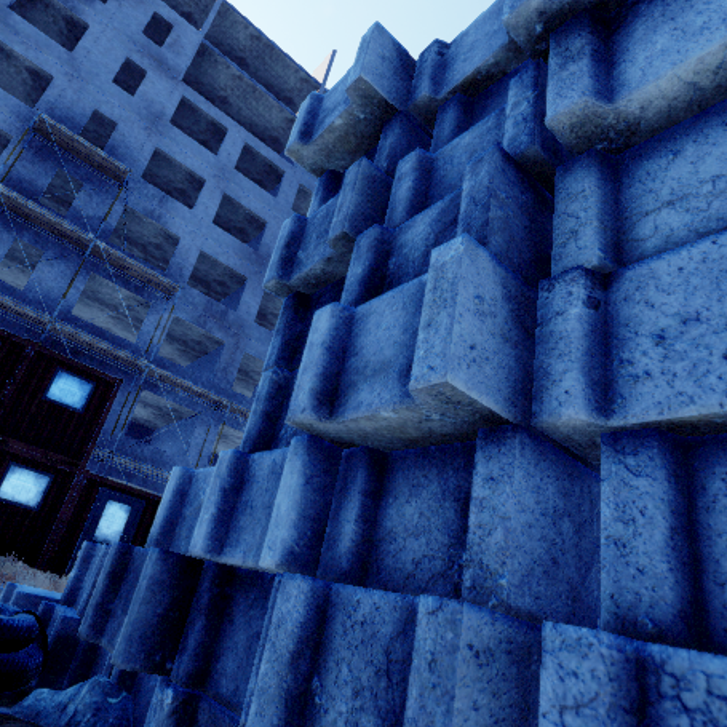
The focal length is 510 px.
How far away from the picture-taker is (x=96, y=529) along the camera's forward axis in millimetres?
12574

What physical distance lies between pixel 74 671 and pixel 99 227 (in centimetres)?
2191

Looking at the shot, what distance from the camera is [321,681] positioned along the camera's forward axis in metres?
1.13

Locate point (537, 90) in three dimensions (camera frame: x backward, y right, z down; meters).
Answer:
(-1.51, 0.48, -0.77)

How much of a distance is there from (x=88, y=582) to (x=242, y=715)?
74.4 inches

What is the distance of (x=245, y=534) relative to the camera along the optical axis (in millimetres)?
1611

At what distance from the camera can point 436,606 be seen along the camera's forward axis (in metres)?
0.93

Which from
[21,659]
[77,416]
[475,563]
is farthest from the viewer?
[77,416]

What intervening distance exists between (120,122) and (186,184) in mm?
4627

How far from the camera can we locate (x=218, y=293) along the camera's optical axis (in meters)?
30.0

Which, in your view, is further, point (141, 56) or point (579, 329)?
point (141, 56)

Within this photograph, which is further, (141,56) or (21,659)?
(141,56)

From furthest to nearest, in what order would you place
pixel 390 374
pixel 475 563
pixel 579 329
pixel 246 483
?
pixel 246 483, pixel 390 374, pixel 579 329, pixel 475 563

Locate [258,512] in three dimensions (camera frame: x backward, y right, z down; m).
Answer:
(-1.61, -0.35, 0.48)

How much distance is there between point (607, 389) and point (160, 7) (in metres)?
34.9

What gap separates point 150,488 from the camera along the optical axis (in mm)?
21238

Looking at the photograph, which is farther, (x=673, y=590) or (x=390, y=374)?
(x=390, y=374)

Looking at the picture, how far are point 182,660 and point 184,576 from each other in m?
0.27

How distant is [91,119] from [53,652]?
29214 millimetres

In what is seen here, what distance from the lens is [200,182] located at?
2771 centimetres

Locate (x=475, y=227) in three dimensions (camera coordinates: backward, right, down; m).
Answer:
(-1.31, 0.27, -0.34)

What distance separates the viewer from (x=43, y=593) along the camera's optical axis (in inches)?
128

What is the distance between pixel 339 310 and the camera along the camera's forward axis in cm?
152
